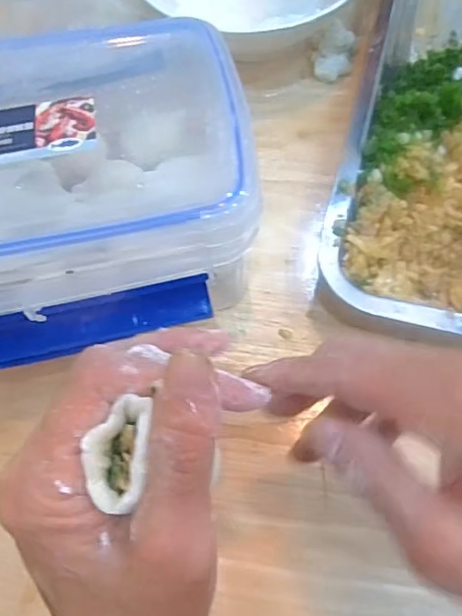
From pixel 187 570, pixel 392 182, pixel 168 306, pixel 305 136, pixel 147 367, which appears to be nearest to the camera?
pixel 187 570

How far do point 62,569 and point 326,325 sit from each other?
22.1cm

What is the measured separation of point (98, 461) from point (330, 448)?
0.272ft

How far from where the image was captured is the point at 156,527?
0.555 ft

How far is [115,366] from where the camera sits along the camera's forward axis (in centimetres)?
18.5

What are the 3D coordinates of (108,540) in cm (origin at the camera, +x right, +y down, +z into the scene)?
(-3.9, 7.4, 18.2)

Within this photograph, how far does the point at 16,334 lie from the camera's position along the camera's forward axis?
0.303 metres

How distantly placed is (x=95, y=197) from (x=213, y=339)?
0.196m

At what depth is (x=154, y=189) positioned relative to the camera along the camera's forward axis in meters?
0.388

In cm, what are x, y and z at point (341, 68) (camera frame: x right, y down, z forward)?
(8.9, -19.3, 43.9)

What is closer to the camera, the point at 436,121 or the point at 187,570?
the point at 187,570

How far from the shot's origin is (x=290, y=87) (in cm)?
45.2

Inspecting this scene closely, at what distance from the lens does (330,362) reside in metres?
0.205

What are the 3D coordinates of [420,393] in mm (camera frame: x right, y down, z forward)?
(62, 28, 182)

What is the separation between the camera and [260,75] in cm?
46.8

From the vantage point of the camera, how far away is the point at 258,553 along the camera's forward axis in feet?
0.993

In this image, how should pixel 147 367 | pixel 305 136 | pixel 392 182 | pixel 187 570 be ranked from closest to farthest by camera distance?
1. pixel 187 570
2. pixel 147 367
3. pixel 392 182
4. pixel 305 136

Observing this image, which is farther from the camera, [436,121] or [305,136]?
[305,136]

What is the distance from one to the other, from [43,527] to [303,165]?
313 mm

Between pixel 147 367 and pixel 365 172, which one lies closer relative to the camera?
pixel 147 367

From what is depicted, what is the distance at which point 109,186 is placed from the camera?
384mm

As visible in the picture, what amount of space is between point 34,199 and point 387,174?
230 millimetres

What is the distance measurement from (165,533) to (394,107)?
1.016 feet
